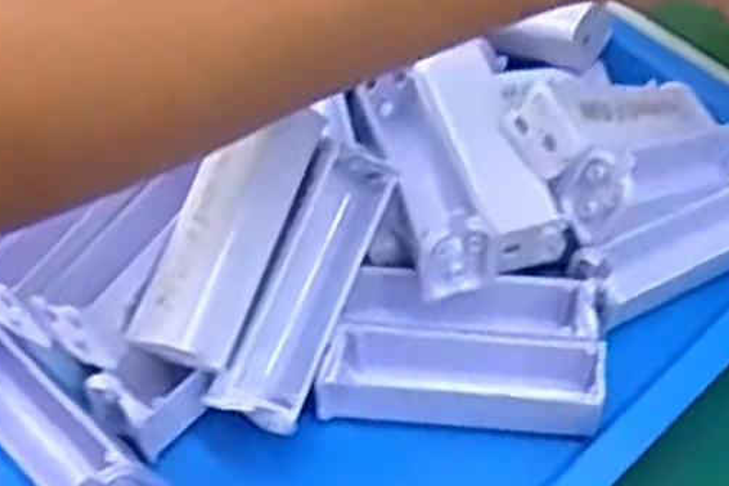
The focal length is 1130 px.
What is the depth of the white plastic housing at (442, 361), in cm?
41.3
